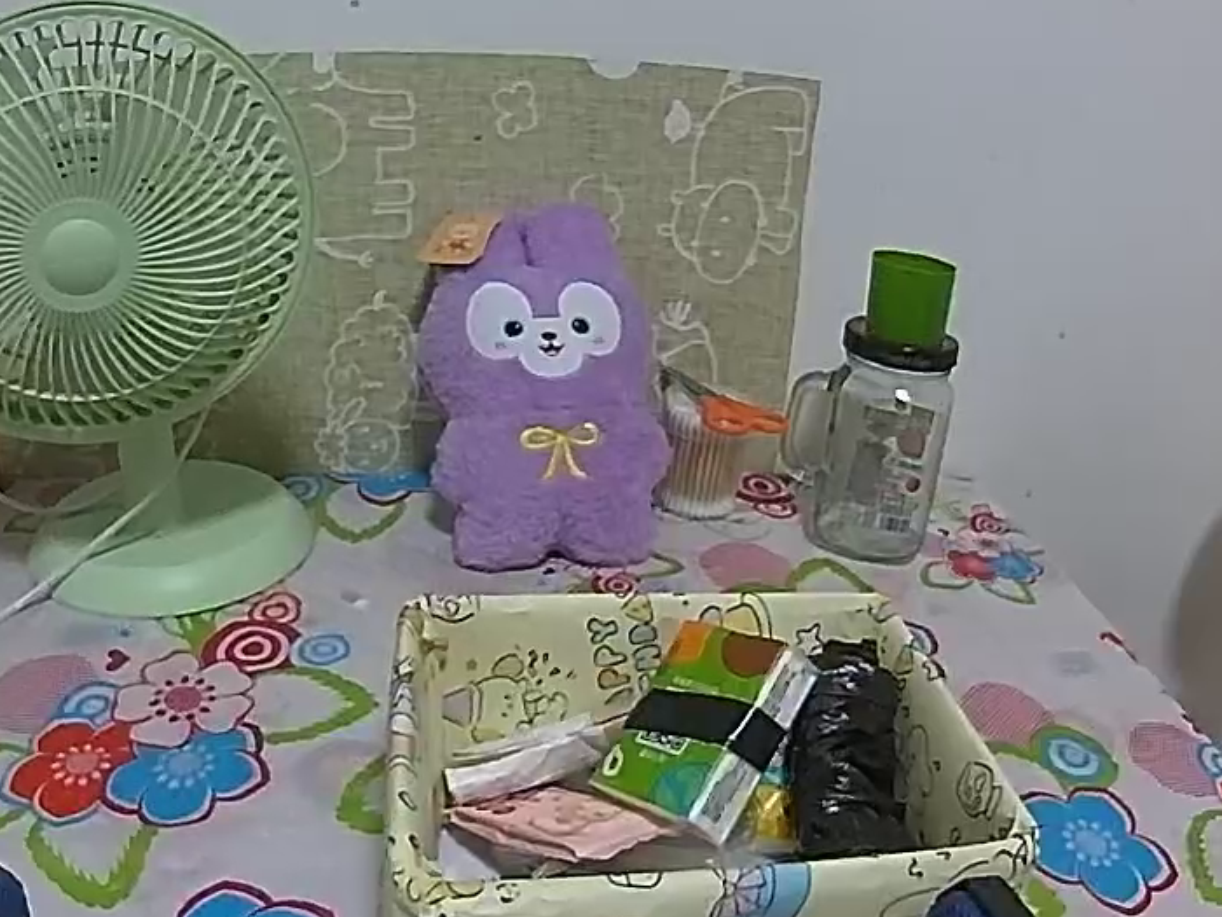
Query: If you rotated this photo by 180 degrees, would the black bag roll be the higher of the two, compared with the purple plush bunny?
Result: yes
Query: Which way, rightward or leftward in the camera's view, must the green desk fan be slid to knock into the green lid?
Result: rightward
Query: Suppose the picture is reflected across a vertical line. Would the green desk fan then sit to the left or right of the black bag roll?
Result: right
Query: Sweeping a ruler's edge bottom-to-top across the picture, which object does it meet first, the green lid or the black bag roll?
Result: the black bag roll
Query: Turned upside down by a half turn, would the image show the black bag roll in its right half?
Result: no
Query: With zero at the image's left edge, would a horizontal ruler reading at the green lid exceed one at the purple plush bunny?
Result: yes
